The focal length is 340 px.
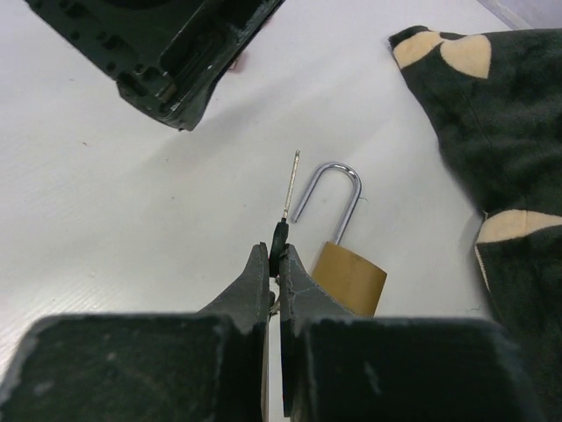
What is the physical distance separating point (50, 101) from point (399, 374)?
1.137 feet

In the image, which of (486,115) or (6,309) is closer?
(6,309)

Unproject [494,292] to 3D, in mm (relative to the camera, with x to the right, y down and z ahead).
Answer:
(172, 64, 272)

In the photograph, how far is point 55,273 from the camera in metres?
0.238

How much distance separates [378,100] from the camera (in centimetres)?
37.2

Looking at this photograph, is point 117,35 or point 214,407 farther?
point 117,35

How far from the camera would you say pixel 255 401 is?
6.1 centimetres

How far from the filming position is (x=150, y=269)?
25.3cm

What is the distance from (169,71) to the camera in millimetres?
142

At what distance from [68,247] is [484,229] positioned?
340mm

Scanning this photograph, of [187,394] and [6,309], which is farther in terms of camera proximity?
[6,309]

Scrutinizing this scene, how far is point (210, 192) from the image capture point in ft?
0.941

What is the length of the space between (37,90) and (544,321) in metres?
0.438

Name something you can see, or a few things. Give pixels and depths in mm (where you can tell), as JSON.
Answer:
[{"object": "brass padlock", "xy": [349, 278], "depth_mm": 266}, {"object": "key", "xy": [291, 186]}]

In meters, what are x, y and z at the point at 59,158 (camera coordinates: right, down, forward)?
(-0.176, -0.042, 0.270)

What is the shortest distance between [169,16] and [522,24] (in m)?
0.555

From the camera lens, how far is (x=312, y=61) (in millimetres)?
373

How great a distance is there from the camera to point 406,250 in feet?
1.005
